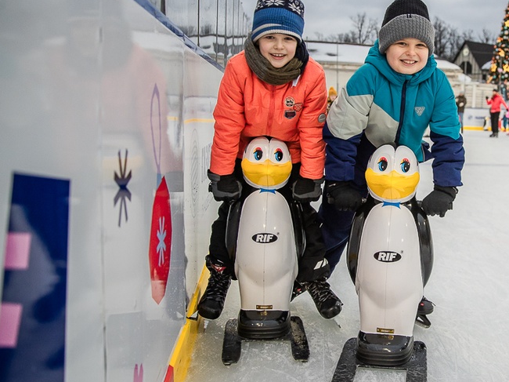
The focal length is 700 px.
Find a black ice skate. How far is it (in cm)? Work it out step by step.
Pixel: (214, 291)
Edges: (209, 319), (218, 260)
Apparent size = √((218 − 209)² + (319 − 260)²) = 60 px
True size ≈ 22.0 cm
Depth = focal length × true size ÷ apparent size = 700 × 22.0 ÷ 60 = 256.7 cm
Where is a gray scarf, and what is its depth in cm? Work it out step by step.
Pixel: (268, 67)
Edges: (245, 54), (296, 78)
Apparent size = √((296 − 245)² + (78 − 54)²) = 56 px
True size ≈ 18.9 cm
Depth = focal length × true size ÷ apparent size = 700 × 18.9 ÷ 56 = 236.2 cm
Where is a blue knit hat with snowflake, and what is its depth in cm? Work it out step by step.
Pixel: (278, 15)
Edges: (253, 21), (303, 9)
Apparent size = √((303 − 253)² + (21 − 9)²) = 51 px
True size ≈ 17.4 cm
Depth = focal length × true size ÷ apparent size = 700 × 17.4 ÷ 51 = 238.8 cm
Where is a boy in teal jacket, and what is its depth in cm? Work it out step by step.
Pixel: (390, 119)
Edges: (331, 270), (423, 4)
Apparent size = √((423 − 331)² + (270 − 4)²) = 281 px
True size ≈ 95.8 cm
Depth = focal length × true size ÷ apparent size = 700 × 95.8 ÷ 281 = 238.6 cm
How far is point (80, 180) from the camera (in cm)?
137.9
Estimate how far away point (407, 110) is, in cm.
238.4
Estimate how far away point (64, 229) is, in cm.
135.3
